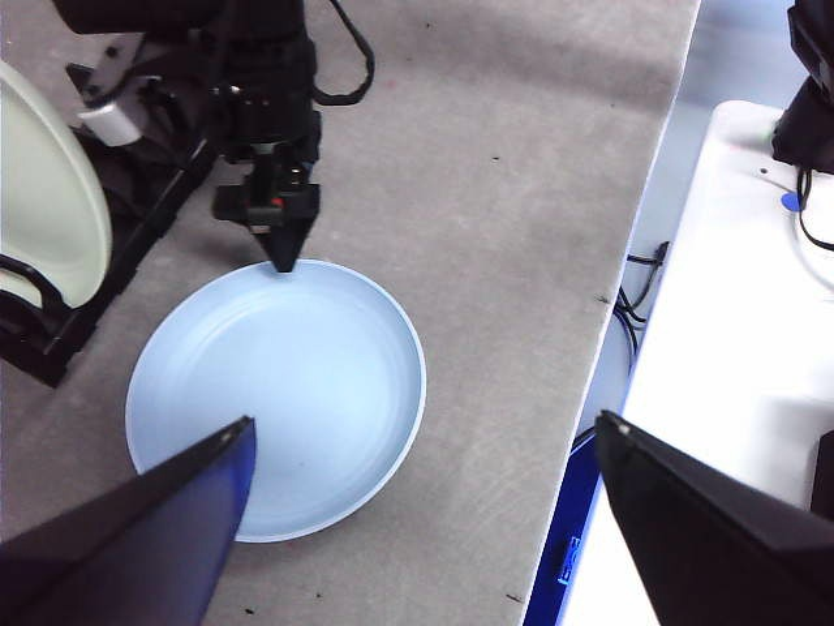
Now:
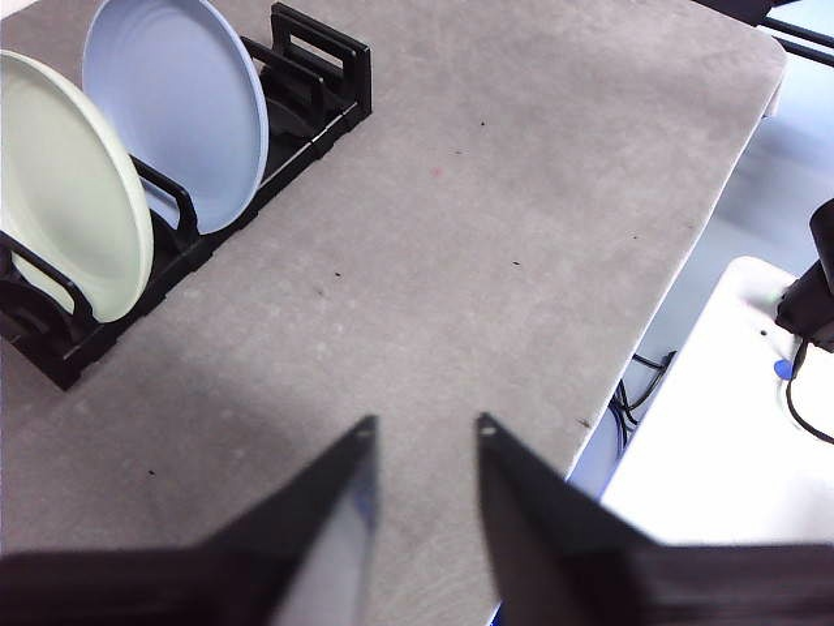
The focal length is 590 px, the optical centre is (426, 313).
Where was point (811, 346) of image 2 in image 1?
[814, 173]
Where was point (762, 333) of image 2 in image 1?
[762, 171]
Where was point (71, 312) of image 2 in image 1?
[40, 305]
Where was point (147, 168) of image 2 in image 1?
[82, 134]
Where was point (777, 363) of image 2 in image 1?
[783, 196]
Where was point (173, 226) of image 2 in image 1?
[128, 192]
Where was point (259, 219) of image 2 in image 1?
[216, 172]
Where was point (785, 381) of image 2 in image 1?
[795, 212]
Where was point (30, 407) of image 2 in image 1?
[22, 412]
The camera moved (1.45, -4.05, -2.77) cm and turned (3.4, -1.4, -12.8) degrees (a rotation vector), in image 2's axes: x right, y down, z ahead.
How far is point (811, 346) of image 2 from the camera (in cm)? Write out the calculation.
In image 1: (814, 173)
Lens distortion: small
Corrected for the turn = (814, 173) rotated by (-3.4, 1.4, 12.8) degrees = (850, 299)
Shift in y = 299 - 346 = -47 px
Pixels from centre = 299 - 313 = -14 px
Depth = (focal length * move down - pixels from centre * move ahead) / shift = (590 * (-4.05) - (-14) * (-2.77)) / (-47) = (-2389.5 - 38.78) / (-47) = -2428.28 / (-47) = 51.7 cm
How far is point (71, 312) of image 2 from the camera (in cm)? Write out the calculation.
In image 1: (40, 305)
Lens distortion: small
Corrected for the turn = (40, 305) rotated by (-3.4, 1.4, 12.8) degrees = (69, 257)
Shift in y = 257 - 312 = -55 px
Pixels from centre = 257 - 313 = -56 px
Depth = (focal length * move down - pixels from centre * move ahead) / shift = (590 * (-4.05) - (-56) * (-2.77)) / (-55) = (-2389.5 - 155.12) / (-55) = -2544.62 / (-55) = 46.3 cm
